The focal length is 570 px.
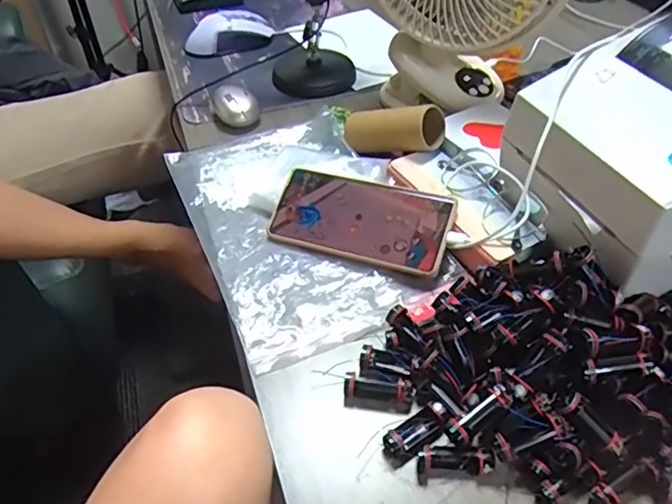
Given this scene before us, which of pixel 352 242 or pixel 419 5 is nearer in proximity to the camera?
pixel 352 242

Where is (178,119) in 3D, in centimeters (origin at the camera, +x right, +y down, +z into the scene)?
(-19.1, -16.1, 68.8)

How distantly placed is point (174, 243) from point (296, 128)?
11.85 inches

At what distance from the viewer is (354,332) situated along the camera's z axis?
450 mm

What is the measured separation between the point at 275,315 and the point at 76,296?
2.397 ft

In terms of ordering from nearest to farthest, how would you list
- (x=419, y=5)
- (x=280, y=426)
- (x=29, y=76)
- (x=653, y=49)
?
(x=280, y=426)
(x=653, y=49)
(x=419, y=5)
(x=29, y=76)

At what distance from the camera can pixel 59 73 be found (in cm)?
134.5

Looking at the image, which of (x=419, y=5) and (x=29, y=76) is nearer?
(x=419, y=5)

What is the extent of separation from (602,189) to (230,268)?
0.31 m

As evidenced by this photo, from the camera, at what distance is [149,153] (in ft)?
3.37

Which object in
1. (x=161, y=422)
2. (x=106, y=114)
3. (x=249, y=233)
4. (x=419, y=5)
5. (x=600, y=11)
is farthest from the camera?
(x=106, y=114)

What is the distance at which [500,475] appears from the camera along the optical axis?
36.7 centimetres

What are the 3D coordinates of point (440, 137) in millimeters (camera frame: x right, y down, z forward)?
(104, -115, 565)

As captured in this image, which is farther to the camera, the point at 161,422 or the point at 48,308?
the point at 48,308

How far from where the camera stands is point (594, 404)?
367 mm

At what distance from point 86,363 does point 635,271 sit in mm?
963

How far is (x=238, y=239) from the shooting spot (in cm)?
52.9

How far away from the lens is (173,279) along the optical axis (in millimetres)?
1338

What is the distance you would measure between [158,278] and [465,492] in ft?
3.60

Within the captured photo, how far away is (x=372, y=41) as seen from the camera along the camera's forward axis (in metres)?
0.91

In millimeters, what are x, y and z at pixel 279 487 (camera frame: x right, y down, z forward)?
(-37, 155, 372)

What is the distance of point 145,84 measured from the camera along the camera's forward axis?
104.3 cm

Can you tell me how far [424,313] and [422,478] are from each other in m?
0.13
